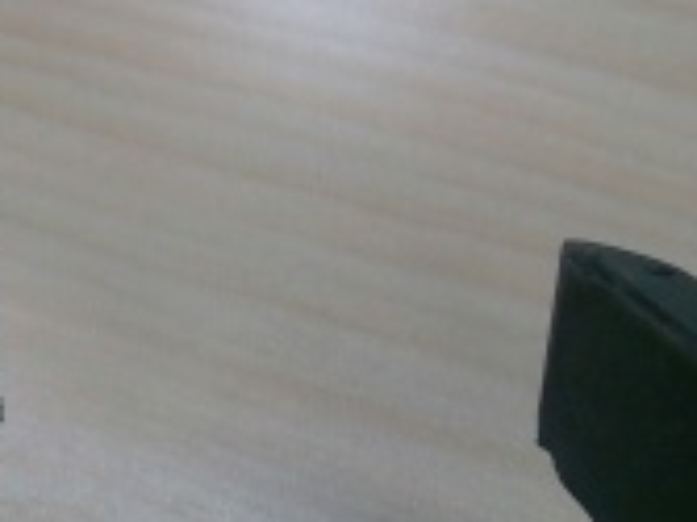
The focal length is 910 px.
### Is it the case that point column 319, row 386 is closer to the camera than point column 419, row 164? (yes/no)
Yes

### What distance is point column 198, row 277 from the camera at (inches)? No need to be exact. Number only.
6

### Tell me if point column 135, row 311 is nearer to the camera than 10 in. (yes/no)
Yes

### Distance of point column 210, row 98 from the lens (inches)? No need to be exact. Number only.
7

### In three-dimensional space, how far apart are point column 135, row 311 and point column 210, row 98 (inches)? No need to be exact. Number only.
2

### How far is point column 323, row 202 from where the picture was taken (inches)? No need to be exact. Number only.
7

